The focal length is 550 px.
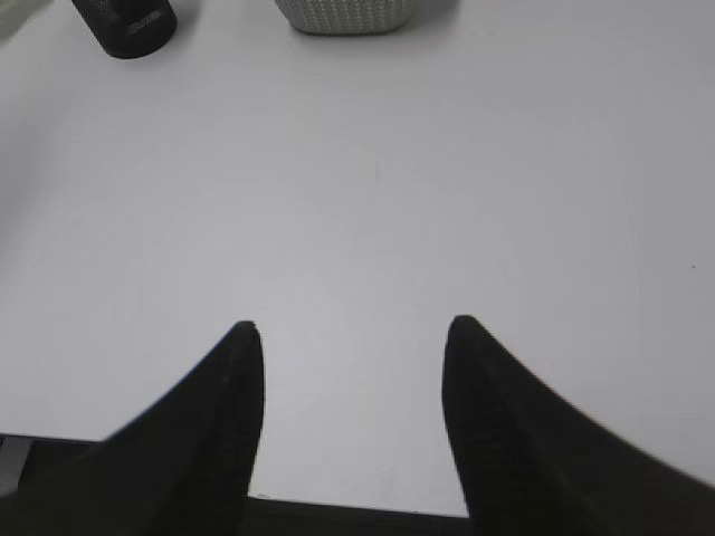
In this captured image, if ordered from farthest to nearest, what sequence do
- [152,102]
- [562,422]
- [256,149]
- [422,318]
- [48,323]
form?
1. [152,102]
2. [256,149]
3. [48,323]
4. [422,318]
5. [562,422]

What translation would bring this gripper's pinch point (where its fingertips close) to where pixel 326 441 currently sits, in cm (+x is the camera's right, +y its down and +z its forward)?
(-1.9, 9.2, 20.9)

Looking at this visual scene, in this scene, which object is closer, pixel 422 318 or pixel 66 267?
pixel 422 318

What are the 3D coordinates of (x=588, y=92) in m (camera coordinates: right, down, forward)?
(0.179, -0.122, 0.434)

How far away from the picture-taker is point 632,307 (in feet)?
1.14

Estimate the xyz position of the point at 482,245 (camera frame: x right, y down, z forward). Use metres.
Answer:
(0.085, -0.001, 0.380)

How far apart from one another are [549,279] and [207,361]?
0.998ft

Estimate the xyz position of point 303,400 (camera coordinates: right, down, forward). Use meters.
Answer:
(-0.036, 0.096, 0.344)

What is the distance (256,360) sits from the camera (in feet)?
0.37

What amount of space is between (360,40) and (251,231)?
0.21 m

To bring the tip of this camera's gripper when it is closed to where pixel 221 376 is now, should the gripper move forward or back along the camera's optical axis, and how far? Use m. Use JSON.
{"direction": "back", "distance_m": 0.029}

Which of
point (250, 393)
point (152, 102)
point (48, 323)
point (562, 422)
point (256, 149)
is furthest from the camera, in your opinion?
point (152, 102)

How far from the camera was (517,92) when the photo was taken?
0.44 metres

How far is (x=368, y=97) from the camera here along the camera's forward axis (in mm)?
463

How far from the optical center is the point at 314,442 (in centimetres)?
33.1

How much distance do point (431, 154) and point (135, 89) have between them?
282 millimetres

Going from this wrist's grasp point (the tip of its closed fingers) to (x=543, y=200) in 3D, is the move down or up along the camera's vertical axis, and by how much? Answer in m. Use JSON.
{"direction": "up", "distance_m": 0.058}

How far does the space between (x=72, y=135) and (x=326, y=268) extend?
10.80 inches

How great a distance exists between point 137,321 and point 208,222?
0.287 feet

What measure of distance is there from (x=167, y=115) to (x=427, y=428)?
0.34 metres

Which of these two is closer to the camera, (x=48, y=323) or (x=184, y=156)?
(x=48, y=323)

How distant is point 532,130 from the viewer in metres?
0.42

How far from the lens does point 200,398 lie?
0.282ft

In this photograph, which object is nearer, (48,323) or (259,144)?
(48,323)

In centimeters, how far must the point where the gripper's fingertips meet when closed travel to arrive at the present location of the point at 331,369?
23.6

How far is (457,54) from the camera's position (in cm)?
47.3

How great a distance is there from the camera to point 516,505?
76mm
